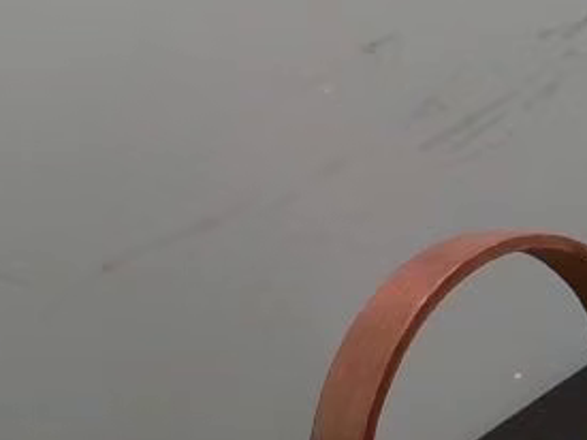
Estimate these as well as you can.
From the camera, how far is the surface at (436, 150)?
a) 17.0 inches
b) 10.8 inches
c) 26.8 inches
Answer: a)
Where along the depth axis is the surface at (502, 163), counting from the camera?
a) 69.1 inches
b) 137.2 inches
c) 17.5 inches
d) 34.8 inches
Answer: c)
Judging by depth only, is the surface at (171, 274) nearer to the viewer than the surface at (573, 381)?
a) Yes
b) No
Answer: a)
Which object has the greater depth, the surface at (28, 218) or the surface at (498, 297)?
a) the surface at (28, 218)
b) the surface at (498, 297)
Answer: b)
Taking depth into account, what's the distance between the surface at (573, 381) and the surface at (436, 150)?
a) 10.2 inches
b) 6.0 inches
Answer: b)
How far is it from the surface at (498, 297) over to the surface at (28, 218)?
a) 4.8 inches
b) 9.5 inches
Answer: b)
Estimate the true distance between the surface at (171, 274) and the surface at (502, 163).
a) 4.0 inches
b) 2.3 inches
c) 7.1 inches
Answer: c)
